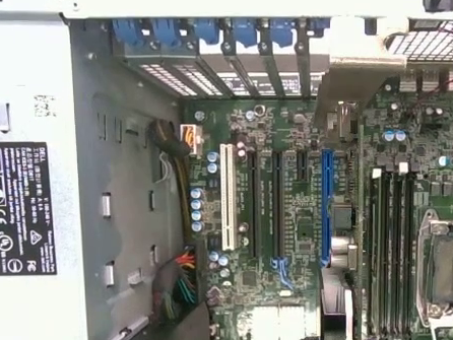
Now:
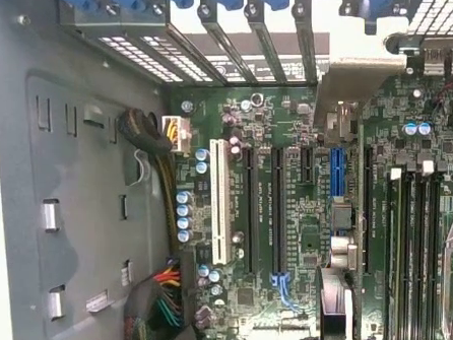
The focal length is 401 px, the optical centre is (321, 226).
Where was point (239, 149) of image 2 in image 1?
[244, 152]
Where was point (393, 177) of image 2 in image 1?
[374, 176]
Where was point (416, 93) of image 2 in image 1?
[394, 106]
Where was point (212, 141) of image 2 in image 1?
[222, 145]
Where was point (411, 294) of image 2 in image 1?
[390, 275]
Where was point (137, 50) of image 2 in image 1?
[167, 73]
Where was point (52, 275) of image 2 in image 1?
[107, 252]
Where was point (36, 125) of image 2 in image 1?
[97, 135]
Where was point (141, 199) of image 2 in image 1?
[163, 194]
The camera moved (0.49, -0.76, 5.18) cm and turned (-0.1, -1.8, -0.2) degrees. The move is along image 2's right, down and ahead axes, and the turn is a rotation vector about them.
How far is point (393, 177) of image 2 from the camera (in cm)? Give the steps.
Same point in image 1: (374, 176)
Lens distortion: small
With the camera's turn undone = (374, 176) rotated by (0.1, 1.8, 0.2) degrees = (387, 175)
Parallax in x = 387 - 393 = -6 px, too small to triangulate
Depth by eye ≈ 26.4 cm
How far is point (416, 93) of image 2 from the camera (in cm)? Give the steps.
Same point in image 1: (394, 106)
Lens distortion: small
With the camera's turn undone = (394, 106) rotated by (0.1, 1.8, 0.2) degrees = (408, 105)
Parallax in y = 105 - 93 = 12 px
Pixels from centre = 105 - 226 = -121 px
Depth = (focal length · move down - pixels from centre · move ahead) / parallax = (401 · (-0.76) - (-121) · 5.18) / 12 = (-304.76 - (-626.78)) / 12 = 322.02 / 12 = 26.8 cm
